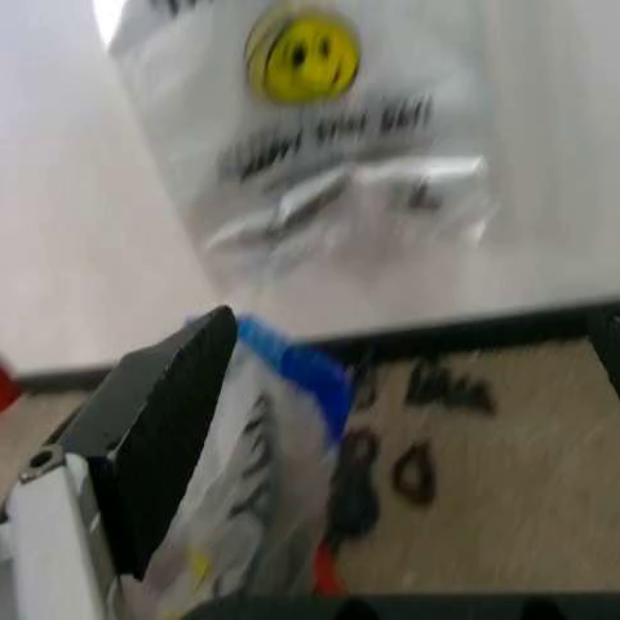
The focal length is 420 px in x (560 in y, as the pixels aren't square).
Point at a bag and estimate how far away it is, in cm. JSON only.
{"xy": [313, 125], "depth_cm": 44.4}
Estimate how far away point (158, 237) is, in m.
0.587
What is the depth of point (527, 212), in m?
0.485
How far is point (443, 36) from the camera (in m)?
0.346
